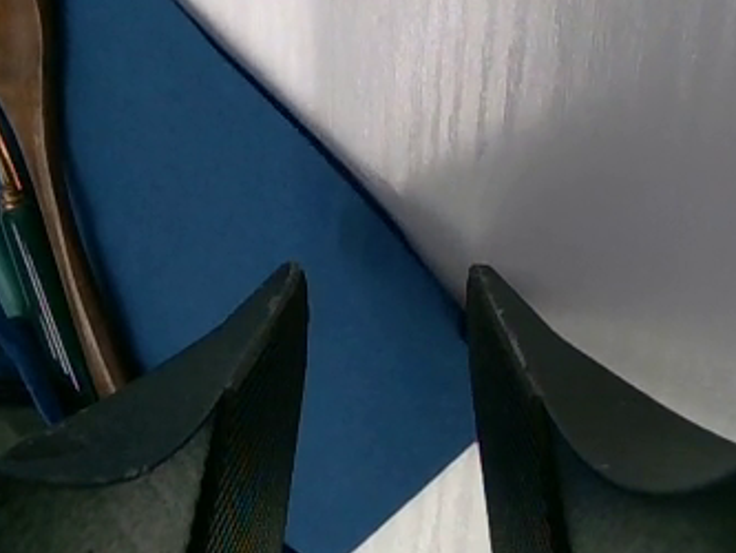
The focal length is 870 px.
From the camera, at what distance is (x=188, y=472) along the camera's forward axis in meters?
0.071

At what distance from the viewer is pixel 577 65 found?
4.85 inches

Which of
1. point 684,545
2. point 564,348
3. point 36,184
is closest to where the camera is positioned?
point 684,545

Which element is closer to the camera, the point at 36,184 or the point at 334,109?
the point at 334,109

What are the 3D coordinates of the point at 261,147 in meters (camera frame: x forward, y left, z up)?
(0.165, 0.020, 0.025)

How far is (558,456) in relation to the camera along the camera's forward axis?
7.4 centimetres

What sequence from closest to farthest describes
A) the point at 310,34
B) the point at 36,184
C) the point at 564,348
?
the point at 564,348
the point at 310,34
the point at 36,184

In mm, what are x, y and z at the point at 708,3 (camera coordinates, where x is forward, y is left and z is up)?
(109, -45, 36)

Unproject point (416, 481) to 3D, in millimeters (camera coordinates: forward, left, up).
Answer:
(181, -10, -41)

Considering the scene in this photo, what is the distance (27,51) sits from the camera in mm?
178

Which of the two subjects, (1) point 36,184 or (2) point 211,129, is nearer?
(2) point 211,129

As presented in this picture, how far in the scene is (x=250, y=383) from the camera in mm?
97

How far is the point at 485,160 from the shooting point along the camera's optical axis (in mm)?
139

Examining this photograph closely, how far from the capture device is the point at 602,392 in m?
0.093

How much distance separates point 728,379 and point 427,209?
0.055 meters

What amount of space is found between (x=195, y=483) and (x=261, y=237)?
0.351 ft

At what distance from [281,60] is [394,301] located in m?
0.049

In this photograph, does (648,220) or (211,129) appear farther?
(211,129)

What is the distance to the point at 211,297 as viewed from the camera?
7.63 inches

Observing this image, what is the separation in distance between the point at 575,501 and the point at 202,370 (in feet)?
0.159

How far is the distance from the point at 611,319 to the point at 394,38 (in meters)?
0.057

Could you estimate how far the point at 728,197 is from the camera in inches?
4.69

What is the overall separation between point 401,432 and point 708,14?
4.01 inches
